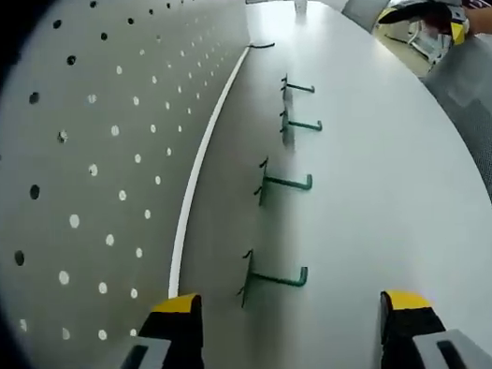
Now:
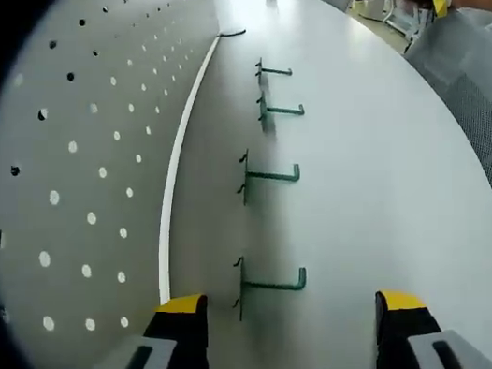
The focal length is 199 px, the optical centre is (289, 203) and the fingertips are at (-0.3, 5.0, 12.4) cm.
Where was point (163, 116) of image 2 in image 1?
[193, 117]
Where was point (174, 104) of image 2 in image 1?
[204, 108]
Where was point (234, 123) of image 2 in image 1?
[258, 129]
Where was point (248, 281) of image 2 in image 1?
[254, 272]
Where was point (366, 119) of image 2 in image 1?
[378, 138]
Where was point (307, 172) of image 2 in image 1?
[319, 182]
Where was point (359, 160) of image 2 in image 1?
[368, 176]
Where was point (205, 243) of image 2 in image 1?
[219, 235]
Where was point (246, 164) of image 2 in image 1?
[265, 169]
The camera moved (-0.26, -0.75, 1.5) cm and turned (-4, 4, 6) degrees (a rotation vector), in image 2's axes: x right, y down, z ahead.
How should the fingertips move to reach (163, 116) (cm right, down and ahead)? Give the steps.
Match in image 1: (193, 117)
Lens distortion: too large to triangulate
Depth ≈ 13.4 cm
Right of the camera ≈ -11.0 cm
Down from the camera ≈ -7.6 cm
Offset = (right, down, depth) - fingertips = (-11.0, -7.6, 13.4) - (-0.3, 5.0, 12.4) = (-10.7, -12.6, 1.0) cm
Between the fingers? no
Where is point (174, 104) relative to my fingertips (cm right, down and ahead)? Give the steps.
Match in image 1: (204, 108)
Lens distortion: too large to triangulate
Depth ≈ 15.2 cm
Right of the camera ≈ -11.3 cm
Down from the camera ≈ -9.7 cm
Offset = (right, down, depth) - fingertips = (-11.3, -9.7, 15.2) - (-0.3, 5.0, 12.4) = (-11.0, -14.7, 2.8) cm
Between the fingers? no
